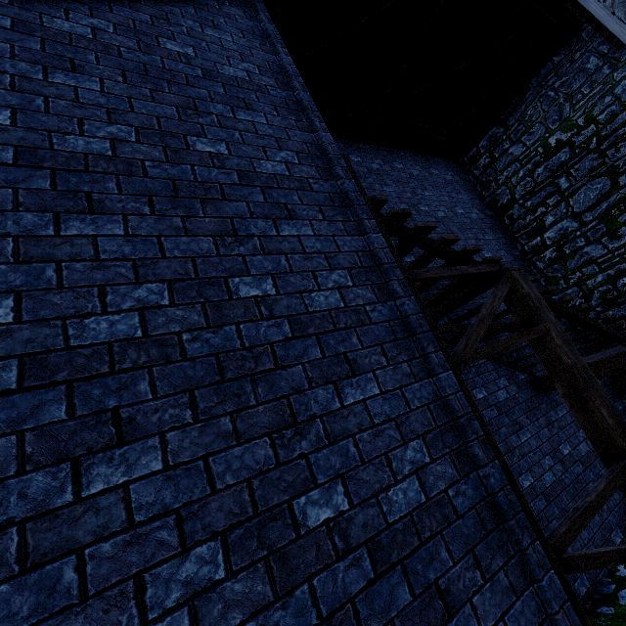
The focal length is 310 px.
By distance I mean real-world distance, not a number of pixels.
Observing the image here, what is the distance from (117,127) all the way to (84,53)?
92cm

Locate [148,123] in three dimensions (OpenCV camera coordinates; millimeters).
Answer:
(-1400, -1607, 2658)

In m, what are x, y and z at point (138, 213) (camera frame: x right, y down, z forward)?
(-1.24, -0.70, 2.22)

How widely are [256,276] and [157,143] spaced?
1434 mm

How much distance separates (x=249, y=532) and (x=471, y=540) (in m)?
1.55

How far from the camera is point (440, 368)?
8.87ft

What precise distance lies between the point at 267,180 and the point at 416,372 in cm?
220

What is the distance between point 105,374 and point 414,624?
2.20 meters

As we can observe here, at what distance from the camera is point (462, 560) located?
2.03 metres

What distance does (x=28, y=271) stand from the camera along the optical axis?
5.78 feet

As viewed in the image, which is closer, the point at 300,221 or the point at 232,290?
the point at 232,290

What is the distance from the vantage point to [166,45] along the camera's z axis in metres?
3.28

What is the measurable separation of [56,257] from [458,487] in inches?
120

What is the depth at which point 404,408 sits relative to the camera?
7.87 ft

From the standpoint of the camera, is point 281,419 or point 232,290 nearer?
point 281,419

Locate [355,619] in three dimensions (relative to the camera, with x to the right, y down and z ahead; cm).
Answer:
(22, 161, 164)

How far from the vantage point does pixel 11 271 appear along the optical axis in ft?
5.66

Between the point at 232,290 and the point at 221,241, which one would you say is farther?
the point at 221,241

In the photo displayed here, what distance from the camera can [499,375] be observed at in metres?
6.19

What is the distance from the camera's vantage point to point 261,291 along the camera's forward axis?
235 centimetres

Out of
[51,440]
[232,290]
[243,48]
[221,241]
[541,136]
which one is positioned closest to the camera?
[51,440]

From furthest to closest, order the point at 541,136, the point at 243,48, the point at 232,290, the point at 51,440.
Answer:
the point at 541,136 > the point at 243,48 > the point at 232,290 > the point at 51,440

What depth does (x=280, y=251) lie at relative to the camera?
261 cm
